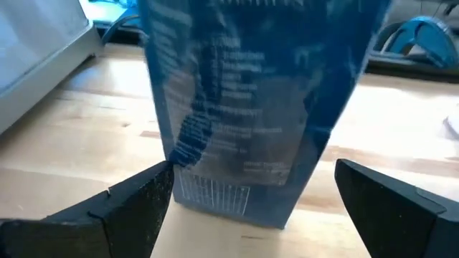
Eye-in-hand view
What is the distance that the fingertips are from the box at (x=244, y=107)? 0.042 m
